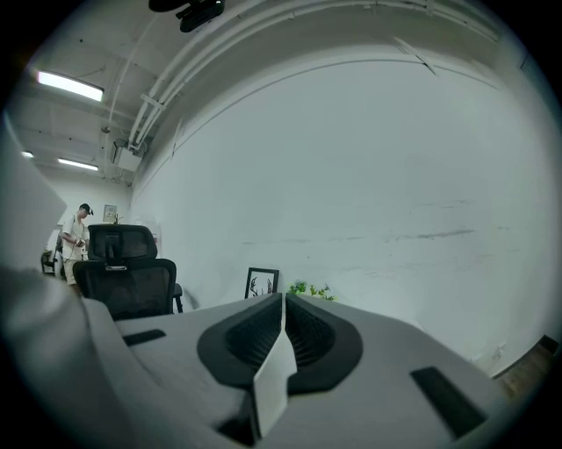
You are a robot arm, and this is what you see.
[request] Depth of the spot at <255, 307> from the viewer?
[reply] 81 mm
[request] Where along the depth axis is the spot at <221, 263>, counting from the camera?
[reply] 702 mm
[request] Depth estimate for the spot at <205, 297>, please.
[reply] 758 mm
[request] The spot at <199, 193> and the spot at <268, 174>: distance?
[reply] 592 mm
[request] Let me know the depth of the spot at <268, 174>.
[reply] 614 mm
[request] Need the closer of the spot at <317, 254> and the spot at <199, 193> to the camera.
[reply] the spot at <317, 254>
[request] Range to the spot at <285, 350>?
[reply] 367 mm
